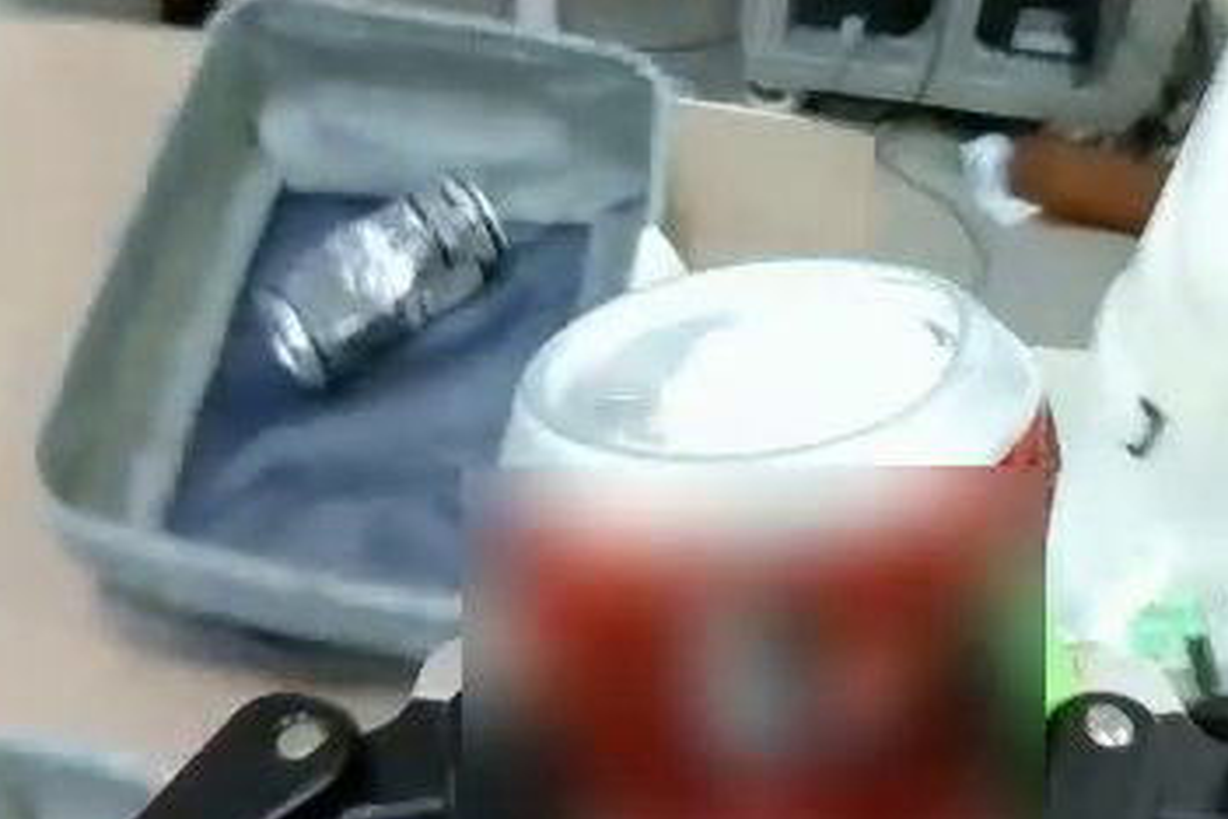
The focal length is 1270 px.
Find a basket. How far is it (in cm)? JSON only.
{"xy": [166, 334], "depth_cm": 54.2}
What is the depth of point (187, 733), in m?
0.467
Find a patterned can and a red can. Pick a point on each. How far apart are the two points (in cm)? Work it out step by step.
Patterned can: at (383, 281), depth ≈ 56.0 cm
Red can: at (774, 635), depth ≈ 8.8 cm
Offset in the image plane ≈ 15.2 cm
Depth offset = 56.0 - 8.8 = 47.2 cm
Total distance = sqrt(offset in the image plane^2 + depth offset^2) = sqrt(15.2^2 + 47.2^2) = 49.6 cm
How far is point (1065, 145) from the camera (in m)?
1.864
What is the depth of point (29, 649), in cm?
48.1
